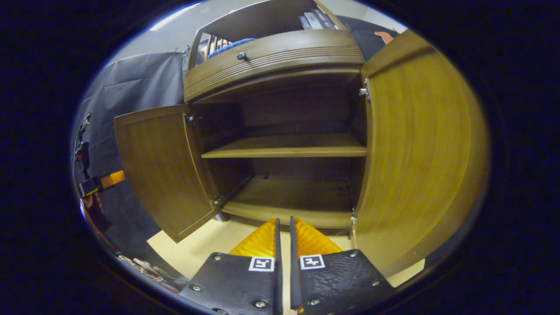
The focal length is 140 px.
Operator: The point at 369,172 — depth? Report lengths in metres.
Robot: 0.251 m
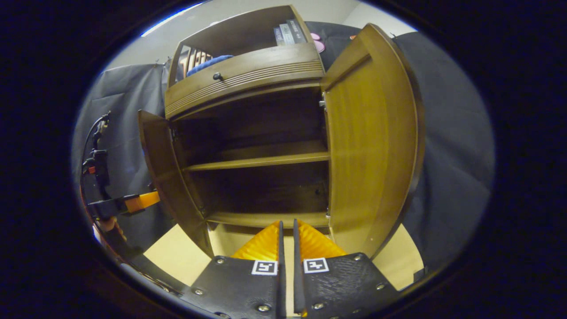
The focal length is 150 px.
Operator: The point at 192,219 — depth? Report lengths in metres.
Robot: 0.357 m
